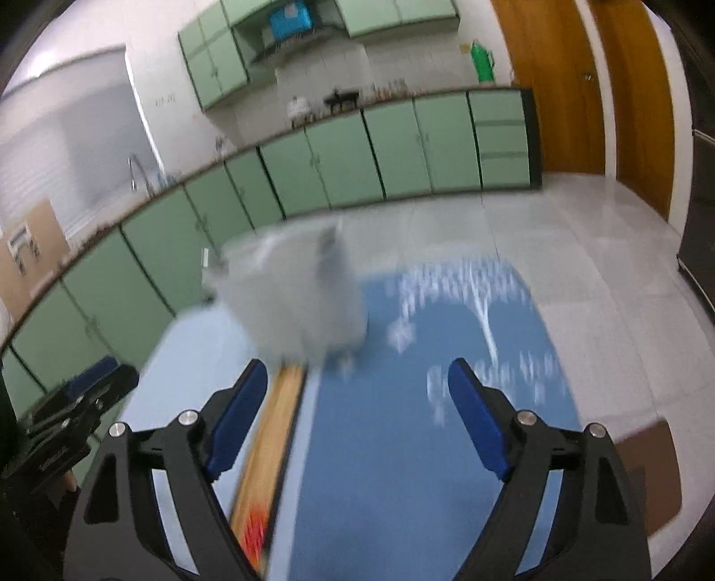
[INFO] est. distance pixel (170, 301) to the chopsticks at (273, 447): 147.7 cm.
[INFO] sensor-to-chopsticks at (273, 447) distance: 20.8 cm.
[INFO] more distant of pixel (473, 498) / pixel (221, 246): Pixel (221, 246).
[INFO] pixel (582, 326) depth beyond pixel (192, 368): 39.0 cm.
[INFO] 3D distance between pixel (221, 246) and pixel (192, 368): 153.4 cm.
